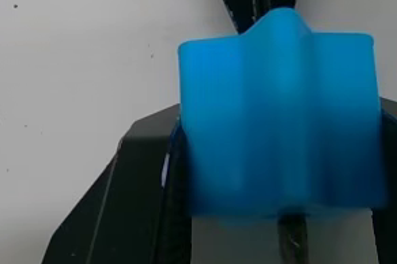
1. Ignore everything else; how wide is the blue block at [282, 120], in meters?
0.03
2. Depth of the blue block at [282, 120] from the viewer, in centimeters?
8
